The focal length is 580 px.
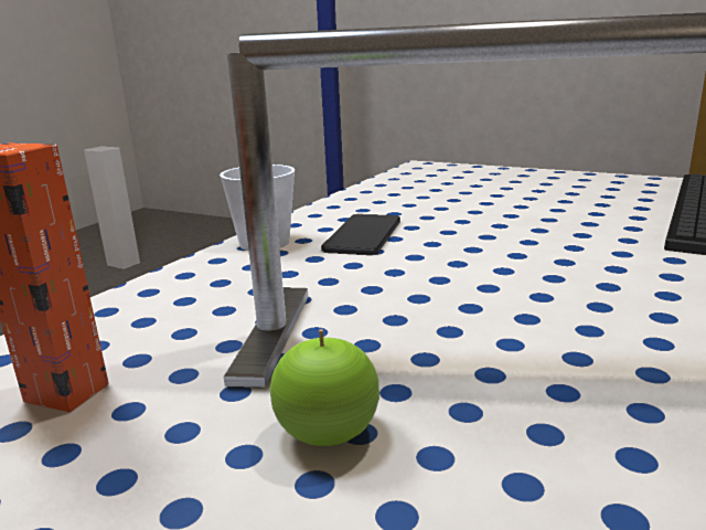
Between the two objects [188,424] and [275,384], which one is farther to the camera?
[188,424]

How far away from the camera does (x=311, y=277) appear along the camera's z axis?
613 mm

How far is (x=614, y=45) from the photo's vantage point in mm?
372

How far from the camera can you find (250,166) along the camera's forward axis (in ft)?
1.406

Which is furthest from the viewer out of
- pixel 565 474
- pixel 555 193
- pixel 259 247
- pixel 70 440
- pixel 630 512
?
pixel 555 193

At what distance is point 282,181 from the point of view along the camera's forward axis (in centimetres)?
67.3

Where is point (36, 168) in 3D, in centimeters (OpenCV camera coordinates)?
(-19.3, -5.9, 35.6)

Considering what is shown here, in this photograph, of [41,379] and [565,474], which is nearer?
[565,474]

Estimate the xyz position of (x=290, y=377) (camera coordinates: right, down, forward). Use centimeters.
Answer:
(-3.5, 6.4, 33.2)

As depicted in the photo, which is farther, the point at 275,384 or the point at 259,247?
the point at 259,247

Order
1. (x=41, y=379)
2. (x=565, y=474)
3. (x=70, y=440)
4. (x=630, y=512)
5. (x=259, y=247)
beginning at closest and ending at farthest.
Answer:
(x=630, y=512) < (x=565, y=474) < (x=70, y=440) < (x=41, y=379) < (x=259, y=247)

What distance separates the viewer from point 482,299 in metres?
0.544

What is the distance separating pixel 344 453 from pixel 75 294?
20.9 centimetres

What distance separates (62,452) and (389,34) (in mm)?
337

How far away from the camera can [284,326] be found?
48.2 cm

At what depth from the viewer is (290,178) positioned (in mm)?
684

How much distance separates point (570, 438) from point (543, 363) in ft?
0.289

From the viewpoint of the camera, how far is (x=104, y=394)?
41.8 centimetres

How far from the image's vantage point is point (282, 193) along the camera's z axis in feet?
2.229

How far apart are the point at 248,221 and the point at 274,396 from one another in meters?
0.157

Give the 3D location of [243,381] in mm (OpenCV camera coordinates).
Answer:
(-78, 83, 415)

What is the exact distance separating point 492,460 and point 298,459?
0.113 metres

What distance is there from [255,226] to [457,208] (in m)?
0.461
